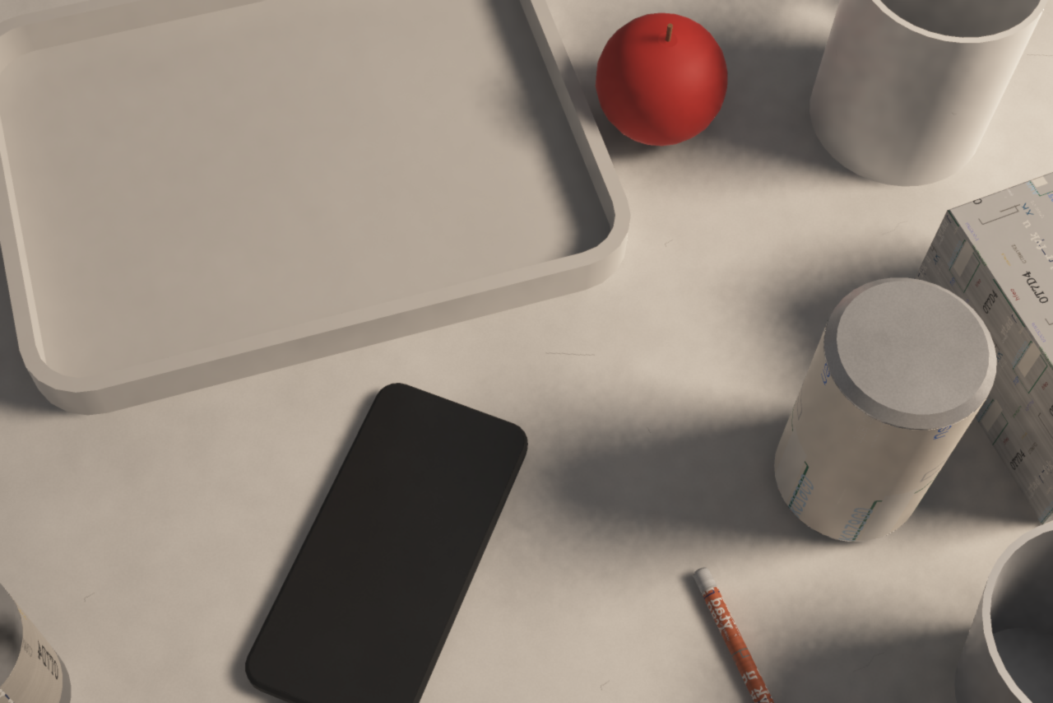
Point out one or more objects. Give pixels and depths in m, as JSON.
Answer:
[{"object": "can", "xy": [882, 407], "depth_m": 0.568}]

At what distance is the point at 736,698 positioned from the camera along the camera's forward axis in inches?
25.08

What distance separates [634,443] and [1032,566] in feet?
0.592

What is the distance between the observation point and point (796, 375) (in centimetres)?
71.1

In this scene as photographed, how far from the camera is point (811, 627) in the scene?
65.2 centimetres

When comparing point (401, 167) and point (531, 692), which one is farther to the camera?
point (401, 167)

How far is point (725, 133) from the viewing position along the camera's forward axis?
0.777 metres

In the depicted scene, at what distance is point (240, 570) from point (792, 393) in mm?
262

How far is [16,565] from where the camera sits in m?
0.657

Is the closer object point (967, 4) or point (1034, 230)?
point (1034, 230)

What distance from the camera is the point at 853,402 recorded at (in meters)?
0.572

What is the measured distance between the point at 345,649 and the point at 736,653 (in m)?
0.163

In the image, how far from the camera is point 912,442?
1.896 feet

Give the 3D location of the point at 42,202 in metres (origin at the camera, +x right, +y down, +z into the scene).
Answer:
(-0.236, -0.072, 0.742)

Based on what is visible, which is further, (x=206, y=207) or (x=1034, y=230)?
(x=206, y=207)

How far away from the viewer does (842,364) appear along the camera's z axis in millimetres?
575

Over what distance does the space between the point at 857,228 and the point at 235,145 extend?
1.023 feet

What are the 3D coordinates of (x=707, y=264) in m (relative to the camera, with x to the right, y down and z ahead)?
(0.088, -0.042, 0.739)
